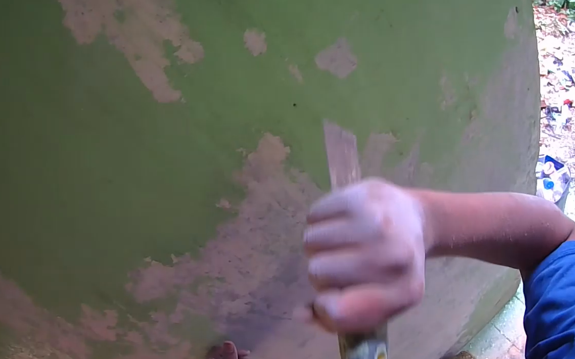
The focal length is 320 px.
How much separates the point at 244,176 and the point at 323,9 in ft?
0.535

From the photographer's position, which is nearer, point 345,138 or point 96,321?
point 345,138

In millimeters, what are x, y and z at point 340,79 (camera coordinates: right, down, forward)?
(47, -92, 275)

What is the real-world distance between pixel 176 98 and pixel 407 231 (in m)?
0.188

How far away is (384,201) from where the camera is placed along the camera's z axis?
18.4 cm

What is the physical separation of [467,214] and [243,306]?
284 mm

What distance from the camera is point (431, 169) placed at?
39.6cm

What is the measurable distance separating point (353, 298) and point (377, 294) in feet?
0.043

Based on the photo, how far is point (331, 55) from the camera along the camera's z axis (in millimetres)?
260

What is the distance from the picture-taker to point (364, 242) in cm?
16.6

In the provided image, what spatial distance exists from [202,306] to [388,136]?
29.3 cm

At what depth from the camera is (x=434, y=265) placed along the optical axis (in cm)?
56.3

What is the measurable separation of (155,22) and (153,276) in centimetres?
24.0

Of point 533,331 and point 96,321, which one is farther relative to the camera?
point 96,321

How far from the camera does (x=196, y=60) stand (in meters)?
0.217

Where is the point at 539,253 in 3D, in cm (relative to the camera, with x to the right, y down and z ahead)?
(24.8, 7.5, 23.1)

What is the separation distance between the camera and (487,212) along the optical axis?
225 mm

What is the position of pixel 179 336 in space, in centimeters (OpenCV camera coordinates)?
(-14.4, 20.1, 35.2)

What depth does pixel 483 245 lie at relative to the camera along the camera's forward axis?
22.4 cm

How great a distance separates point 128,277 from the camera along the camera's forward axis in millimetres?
282
